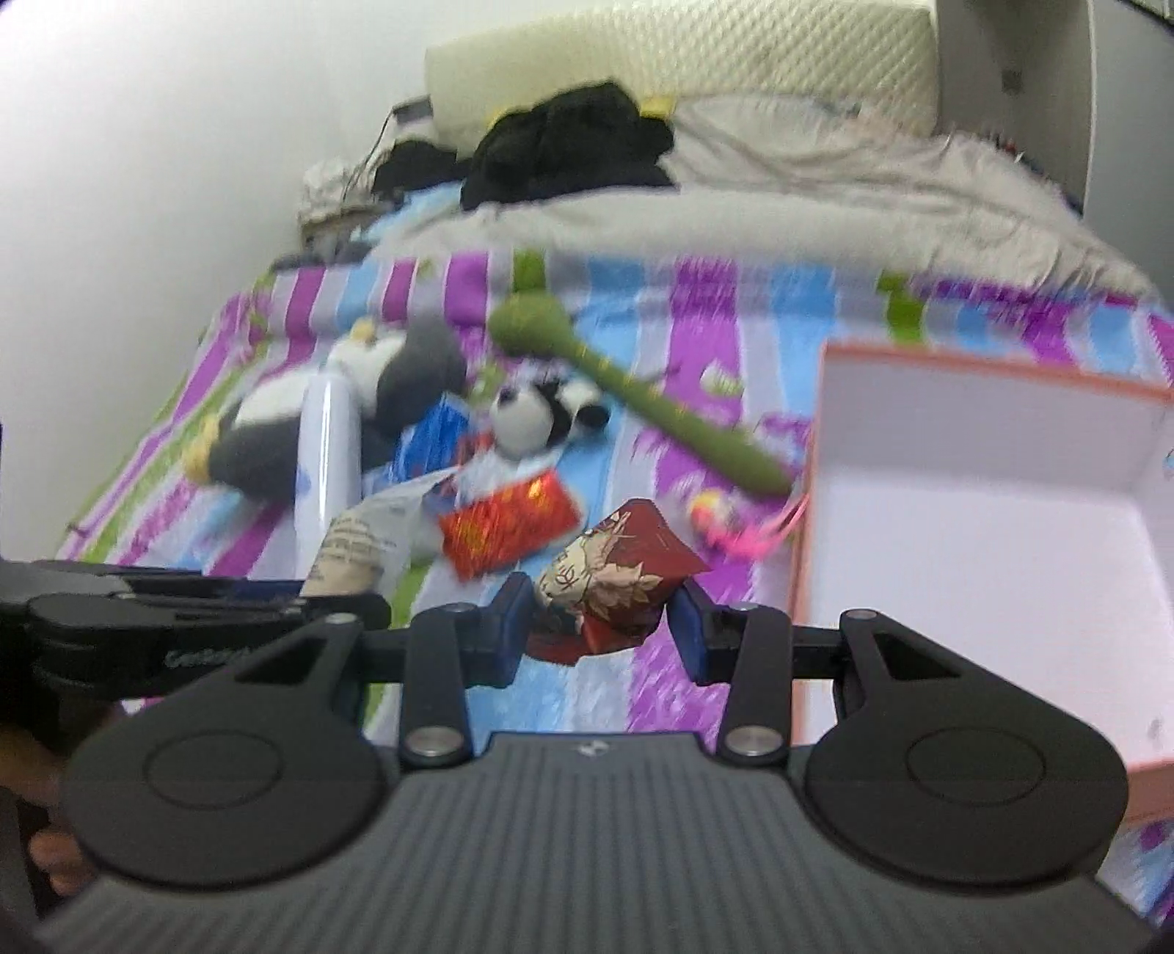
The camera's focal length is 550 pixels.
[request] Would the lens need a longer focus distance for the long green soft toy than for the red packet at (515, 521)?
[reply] Yes
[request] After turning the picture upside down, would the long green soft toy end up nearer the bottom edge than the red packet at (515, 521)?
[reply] Yes
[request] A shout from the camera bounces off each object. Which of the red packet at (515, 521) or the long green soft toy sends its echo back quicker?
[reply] The red packet
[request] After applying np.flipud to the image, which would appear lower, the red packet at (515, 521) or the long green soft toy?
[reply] The long green soft toy
